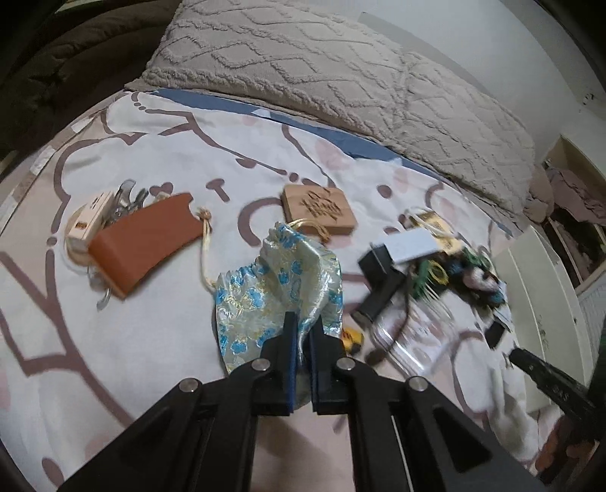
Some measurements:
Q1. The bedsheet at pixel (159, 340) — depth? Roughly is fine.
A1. It's roughly 125 mm from the lens.

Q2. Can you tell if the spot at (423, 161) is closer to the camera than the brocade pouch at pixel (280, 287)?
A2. No

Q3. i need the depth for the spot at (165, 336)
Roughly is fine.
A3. 129 mm.

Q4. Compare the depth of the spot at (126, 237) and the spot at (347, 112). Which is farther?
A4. That would be the spot at (347, 112).

